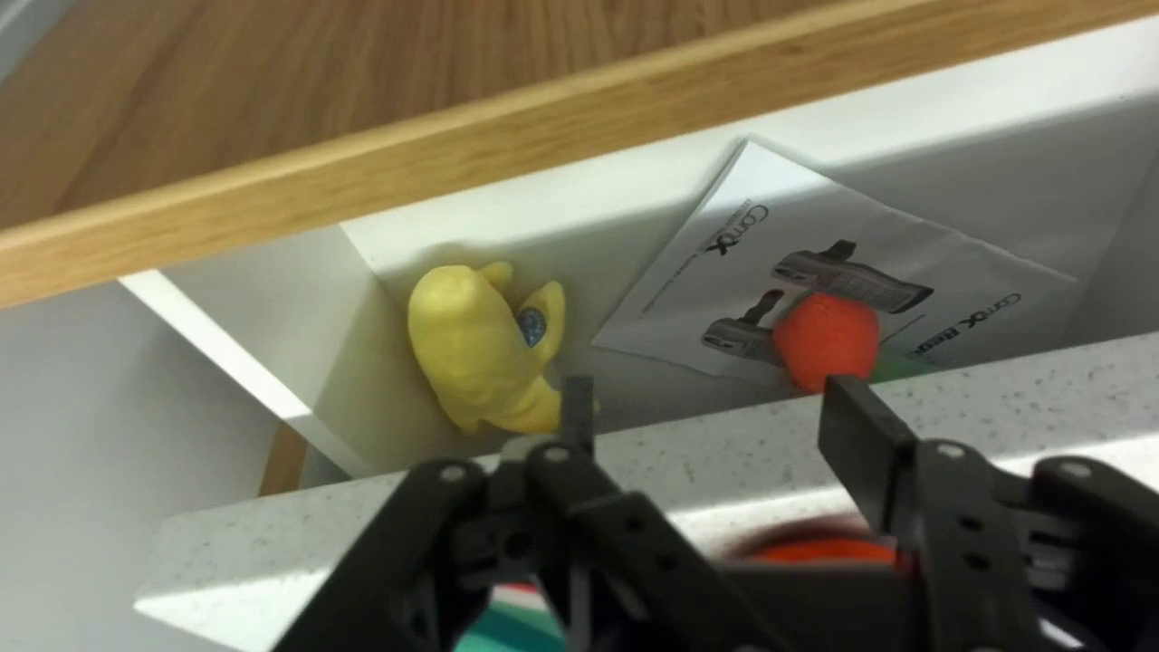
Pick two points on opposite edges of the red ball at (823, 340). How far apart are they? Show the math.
True size ≈ 5.1 cm
Endpoints: (779, 353), (878, 326)
Size in pixels = sqrt((878 - 779)^2 + (353 - 326)^2) = 103 px
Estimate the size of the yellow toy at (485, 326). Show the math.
True size ≈ 7.2 cm
Endpoints: (484, 420), (487, 267)
Size in pixels = sqrt((487 - 484)^2 + (420 - 267)^2) = 153 px
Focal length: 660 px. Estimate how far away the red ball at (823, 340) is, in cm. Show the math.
Distance from the camera = focal length * true size / size in pixels = 660 * 5.1 / 103 = 32.7 cm
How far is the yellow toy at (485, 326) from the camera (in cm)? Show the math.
Distance from the camera = focal length * true size / size in pixels = 660 * 7.2 / 153 = 31.1 cm
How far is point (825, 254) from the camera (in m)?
0.33
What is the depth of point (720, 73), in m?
0.12
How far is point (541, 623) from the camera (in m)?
0.21
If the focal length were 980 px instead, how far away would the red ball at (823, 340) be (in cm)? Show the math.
Distance from the camera = focal length * true size / size in pixels = 980 * 5.1 / 103 = 48.5 cm
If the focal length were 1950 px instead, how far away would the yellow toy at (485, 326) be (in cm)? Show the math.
Distance from the camera = focal length * true size / size in pixels = 1950 * 7.2 / 153 = 91.8 cm
